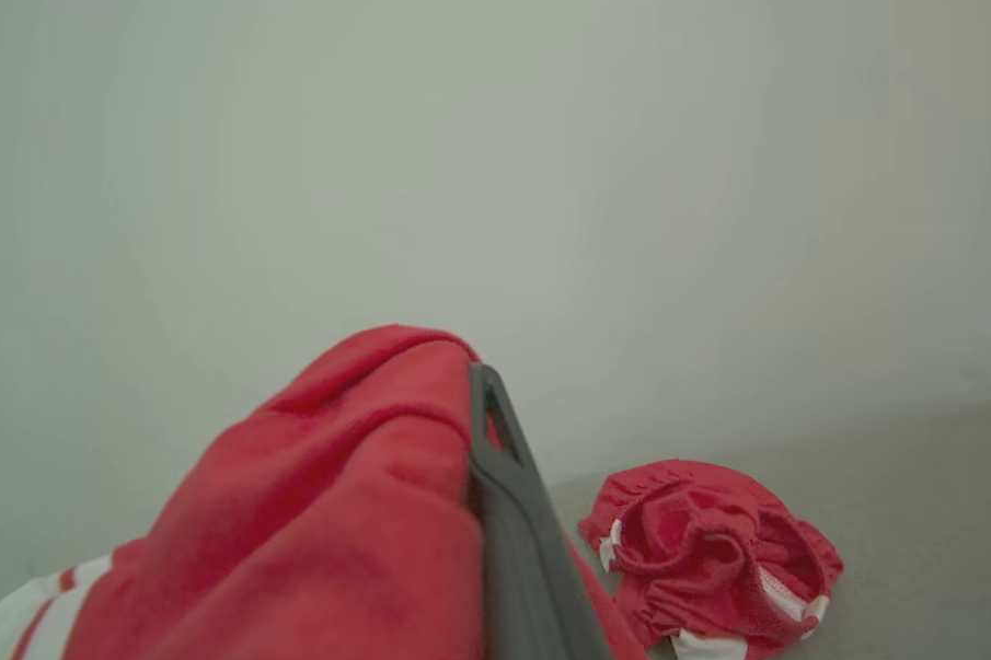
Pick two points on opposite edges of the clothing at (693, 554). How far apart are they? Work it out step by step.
Actual size: about 15.5 cm
Endpoints: (609, 478), (791, 642)
Size in pixels = sqrt((791 - 609)^2 + (642 - 478)^2) = 245 px
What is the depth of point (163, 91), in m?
0.637
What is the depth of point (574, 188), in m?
0.705
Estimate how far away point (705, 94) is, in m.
0.687
